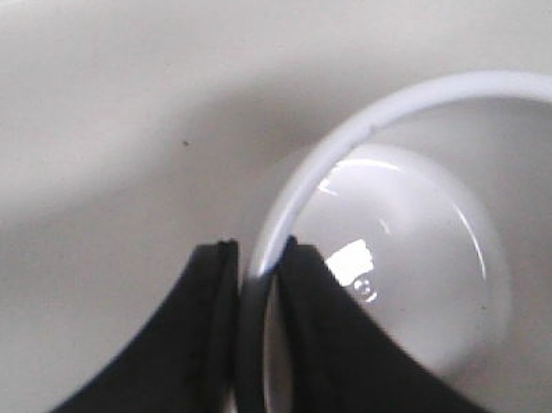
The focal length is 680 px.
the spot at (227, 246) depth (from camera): 12 cm
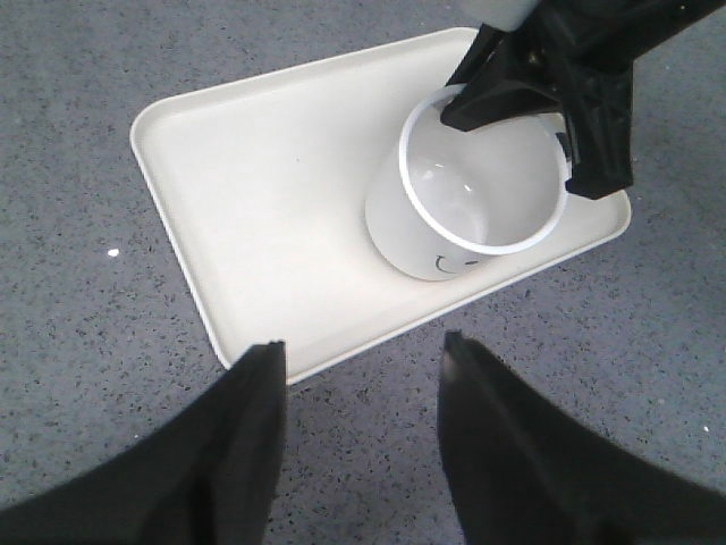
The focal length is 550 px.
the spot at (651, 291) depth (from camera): 38 cm
